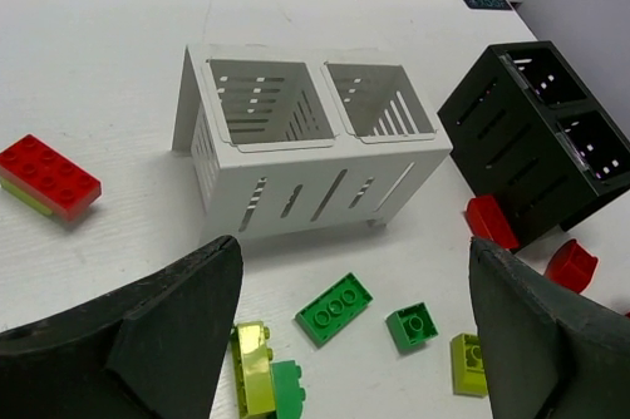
**Would a person facing the camera need to reach to their left to get the black box @ [537, 144]?**
yes

**Which image half, right or left, should the arm drop a lid in so it is on the other side from the red lego @ [42, 176]?**
right

